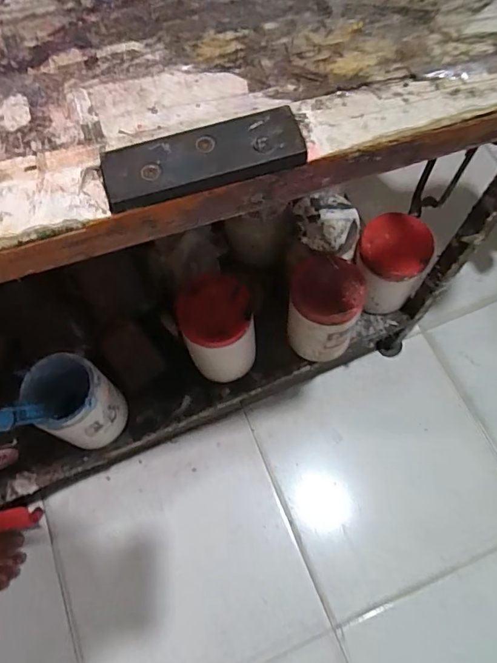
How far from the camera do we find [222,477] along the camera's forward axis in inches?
33.39

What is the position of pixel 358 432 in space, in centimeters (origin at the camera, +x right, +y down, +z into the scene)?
(20.6, 18.9, 85.9)

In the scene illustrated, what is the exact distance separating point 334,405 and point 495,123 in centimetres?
73.1

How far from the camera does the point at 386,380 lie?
896mm

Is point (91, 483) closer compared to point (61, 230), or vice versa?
point (61, 230)

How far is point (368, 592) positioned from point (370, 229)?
59.1cm

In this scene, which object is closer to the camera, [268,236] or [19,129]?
[19,129]

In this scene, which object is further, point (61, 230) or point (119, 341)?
point (119, 341)

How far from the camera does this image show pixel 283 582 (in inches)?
30.66

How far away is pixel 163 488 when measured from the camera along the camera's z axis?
0.836 metres

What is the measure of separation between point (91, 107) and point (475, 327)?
3.059ft

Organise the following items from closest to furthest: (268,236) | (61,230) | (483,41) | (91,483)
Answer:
(61,230) < (483,41) < (268,236) < (91,483)

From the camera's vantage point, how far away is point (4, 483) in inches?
26.28

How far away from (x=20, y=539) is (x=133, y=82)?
0.837m

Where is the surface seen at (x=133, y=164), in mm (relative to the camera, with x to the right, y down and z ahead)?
(-43, -62, 171)

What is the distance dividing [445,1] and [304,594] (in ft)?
2.673

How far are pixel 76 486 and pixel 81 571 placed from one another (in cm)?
14.1

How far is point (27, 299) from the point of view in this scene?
2.212 feet

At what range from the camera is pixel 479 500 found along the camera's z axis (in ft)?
2.693

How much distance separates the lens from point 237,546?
801mm

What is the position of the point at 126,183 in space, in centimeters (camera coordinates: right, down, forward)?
(-4.4, -5.4, 16.8)

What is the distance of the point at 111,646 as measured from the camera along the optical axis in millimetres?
740

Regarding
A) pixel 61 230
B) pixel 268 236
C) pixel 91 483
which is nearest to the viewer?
pixel 61 230
